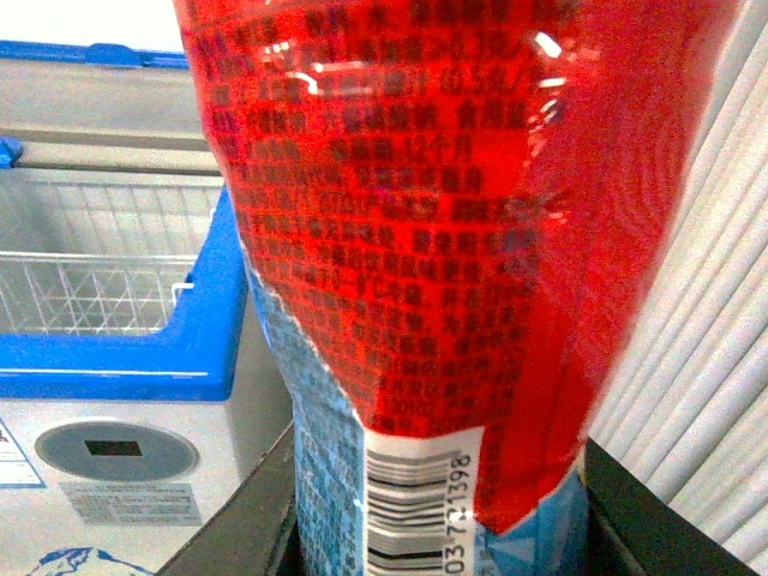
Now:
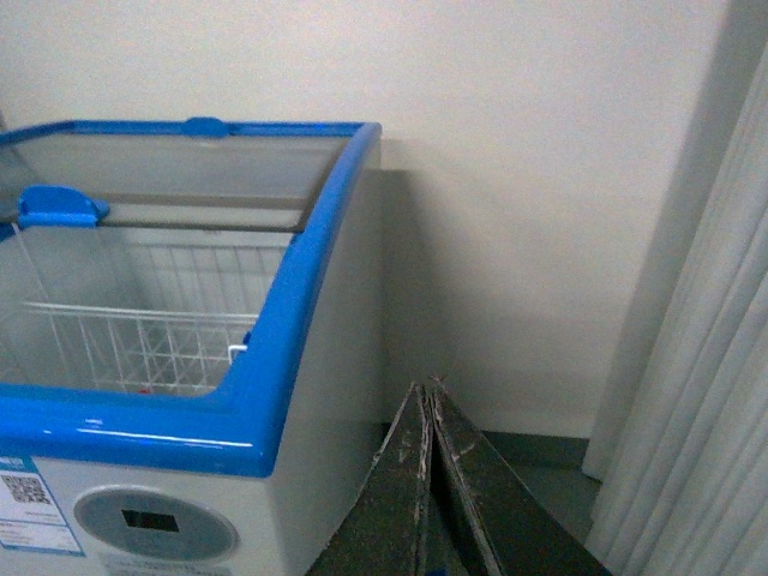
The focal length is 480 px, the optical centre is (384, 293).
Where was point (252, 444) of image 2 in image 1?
moved
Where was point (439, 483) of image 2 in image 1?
on the gripper
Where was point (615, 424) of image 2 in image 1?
hidden
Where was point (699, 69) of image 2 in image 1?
hidden
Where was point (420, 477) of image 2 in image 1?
on the gripper
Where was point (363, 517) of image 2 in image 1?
on the gripper
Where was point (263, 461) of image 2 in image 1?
moved
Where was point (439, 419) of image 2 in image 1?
on the gripper
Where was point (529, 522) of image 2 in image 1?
on the gripper
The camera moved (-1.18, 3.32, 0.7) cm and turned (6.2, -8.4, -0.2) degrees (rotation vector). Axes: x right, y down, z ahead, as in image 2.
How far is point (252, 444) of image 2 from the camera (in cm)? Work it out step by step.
Match in image 1: it moved, so can't triangulate
Depth ~ 24.5 cm
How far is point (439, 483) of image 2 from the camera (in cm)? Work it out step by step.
Match in image 1: it moves with the camera, so can't triangulate
Depth ~ 8.1 cm
